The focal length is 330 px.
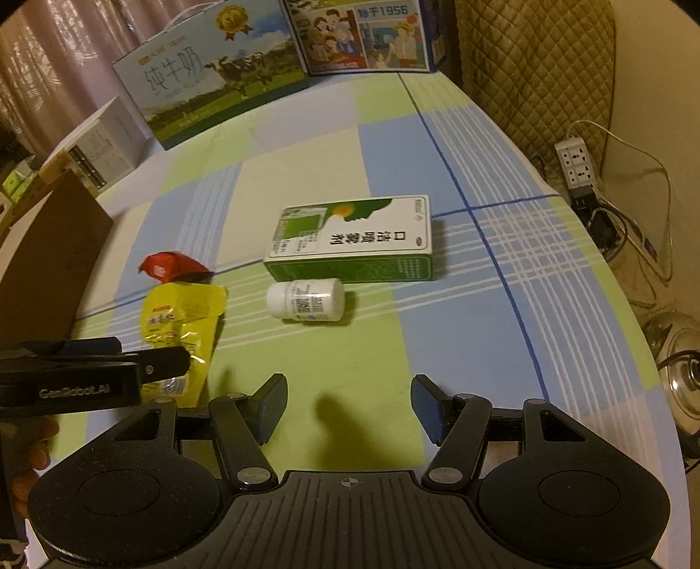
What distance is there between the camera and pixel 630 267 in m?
0.483

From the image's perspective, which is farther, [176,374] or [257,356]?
[257,356]

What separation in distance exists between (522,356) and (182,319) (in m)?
0.238

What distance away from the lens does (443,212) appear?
24.3 centimetres

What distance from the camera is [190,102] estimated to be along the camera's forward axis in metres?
0.401

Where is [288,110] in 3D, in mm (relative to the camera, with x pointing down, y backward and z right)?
(-275, -406, -90)

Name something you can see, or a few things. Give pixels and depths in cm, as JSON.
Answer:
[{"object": "white bottle", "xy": [306, 301], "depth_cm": 19.9}]

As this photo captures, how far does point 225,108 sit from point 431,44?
33.1 cm

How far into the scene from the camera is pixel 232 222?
0.297 meters

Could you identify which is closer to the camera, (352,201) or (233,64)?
(352,201)

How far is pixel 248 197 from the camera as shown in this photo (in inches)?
12.32

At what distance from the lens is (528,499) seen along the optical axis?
0.046 metres

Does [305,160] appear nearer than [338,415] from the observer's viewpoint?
No

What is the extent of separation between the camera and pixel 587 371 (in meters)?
0.155

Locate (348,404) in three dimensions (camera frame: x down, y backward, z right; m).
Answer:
(0.059, -0.184, -0.002)

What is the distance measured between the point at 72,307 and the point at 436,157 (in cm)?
44.6

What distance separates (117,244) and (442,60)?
54.5cm

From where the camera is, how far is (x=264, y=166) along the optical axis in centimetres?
33.6
